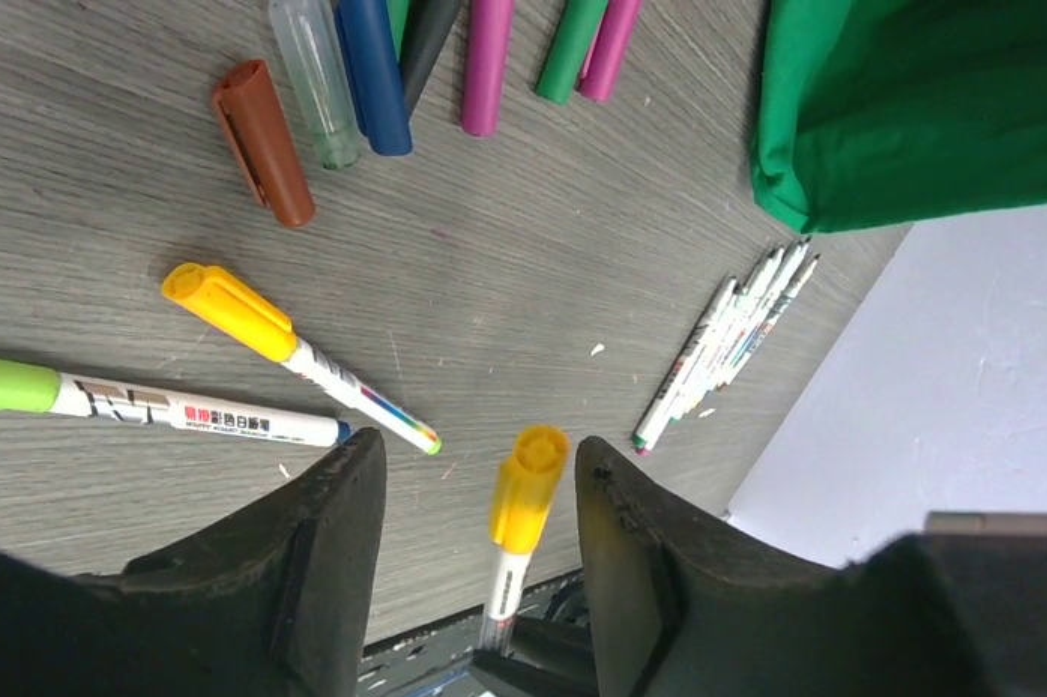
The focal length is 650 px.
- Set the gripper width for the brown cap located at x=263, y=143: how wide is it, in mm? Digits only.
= 15
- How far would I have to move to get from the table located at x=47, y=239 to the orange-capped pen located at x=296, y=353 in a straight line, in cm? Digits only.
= 7.2
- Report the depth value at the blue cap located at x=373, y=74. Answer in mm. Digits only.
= 158
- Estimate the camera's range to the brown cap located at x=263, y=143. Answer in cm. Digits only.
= 15.5
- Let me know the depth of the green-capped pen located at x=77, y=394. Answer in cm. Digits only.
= 15.8
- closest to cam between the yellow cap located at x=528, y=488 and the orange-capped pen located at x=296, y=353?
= yellow cap
